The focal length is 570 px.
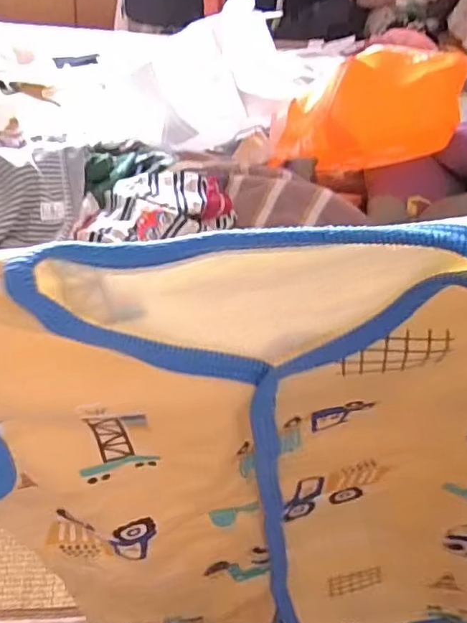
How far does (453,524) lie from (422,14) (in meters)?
1.90

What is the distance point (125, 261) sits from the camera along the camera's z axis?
208mm

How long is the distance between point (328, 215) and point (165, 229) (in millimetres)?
260

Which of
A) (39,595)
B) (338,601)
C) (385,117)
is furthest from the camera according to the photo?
(385,117)

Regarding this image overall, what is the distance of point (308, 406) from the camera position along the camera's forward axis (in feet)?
0.93

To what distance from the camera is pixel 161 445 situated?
28.5cm

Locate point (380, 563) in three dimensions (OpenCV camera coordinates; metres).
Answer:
(0.109, 0.187, 0.445)

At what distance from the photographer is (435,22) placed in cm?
188.2

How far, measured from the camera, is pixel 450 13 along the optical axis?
1858mm

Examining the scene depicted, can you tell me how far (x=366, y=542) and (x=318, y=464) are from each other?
0.392 ft

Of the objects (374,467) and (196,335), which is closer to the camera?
(196,335)

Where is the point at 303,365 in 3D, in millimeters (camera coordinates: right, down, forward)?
(30, 24, 257)

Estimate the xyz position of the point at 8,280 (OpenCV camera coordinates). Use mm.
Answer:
(-80, -11, 196)

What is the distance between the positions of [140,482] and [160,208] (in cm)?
49.9

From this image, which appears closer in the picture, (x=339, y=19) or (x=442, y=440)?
(x=442, y=440)

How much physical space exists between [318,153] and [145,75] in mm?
325

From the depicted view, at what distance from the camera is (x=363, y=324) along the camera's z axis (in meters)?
0.25

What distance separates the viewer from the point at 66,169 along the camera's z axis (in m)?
0.76

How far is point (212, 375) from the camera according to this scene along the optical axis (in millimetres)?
251

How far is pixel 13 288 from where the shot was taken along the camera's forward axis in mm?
196

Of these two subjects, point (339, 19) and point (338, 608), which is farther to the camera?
point (339, 19)

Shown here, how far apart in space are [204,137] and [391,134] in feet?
1.03

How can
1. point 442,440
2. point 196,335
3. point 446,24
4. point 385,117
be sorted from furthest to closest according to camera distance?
point 446,24 → point 385,117 → point 442,440 → point 196,335
